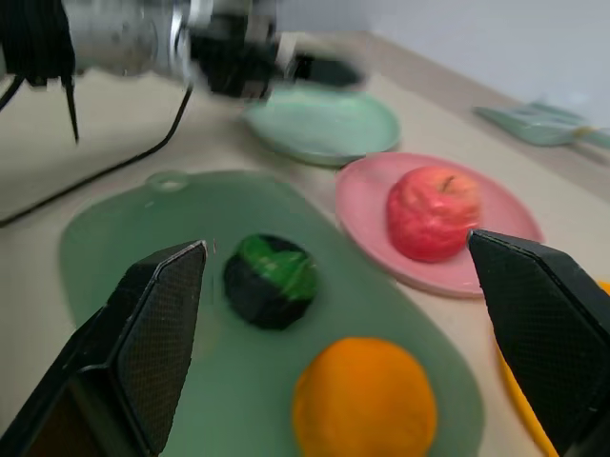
Query: How distant is the spot at x=590, y=190 from the apple @ x=433, y=210?
Result: About 30.4 cm.
Query: How distant is the spot at x=565, y=382 from the spot at x=288, y=80?
Result: About 30.0 cm.
Query: How distant is the spot at x=425, y=264 from the spot at x=183, y=180?
Result: About 23.1 cm.
Query: How distant is the spot at x=300, y=425 from the spot at x=464, y=116?
Result: About 53.9 cm.
Query: The apple @ x=433, y=210 or the spot at x=565, y=382, farther from camera?
Result: The apple @ x=433, y=210.
